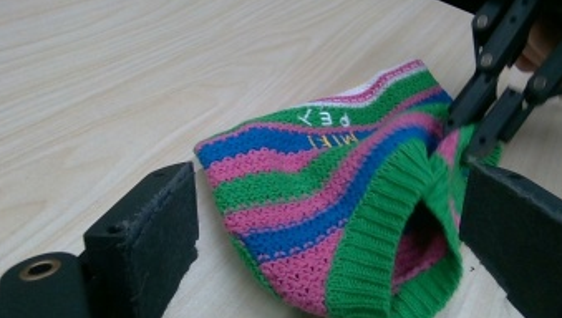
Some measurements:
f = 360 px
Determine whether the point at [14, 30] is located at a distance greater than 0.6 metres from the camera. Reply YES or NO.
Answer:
NO
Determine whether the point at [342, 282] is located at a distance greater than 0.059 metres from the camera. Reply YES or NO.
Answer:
YES
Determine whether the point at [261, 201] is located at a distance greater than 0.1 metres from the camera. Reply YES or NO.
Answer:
YES
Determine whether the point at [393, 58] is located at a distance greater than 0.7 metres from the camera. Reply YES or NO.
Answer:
NO
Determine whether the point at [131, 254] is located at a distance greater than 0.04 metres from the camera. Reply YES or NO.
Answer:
YES
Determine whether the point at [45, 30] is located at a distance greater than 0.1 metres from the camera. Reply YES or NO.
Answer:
YES
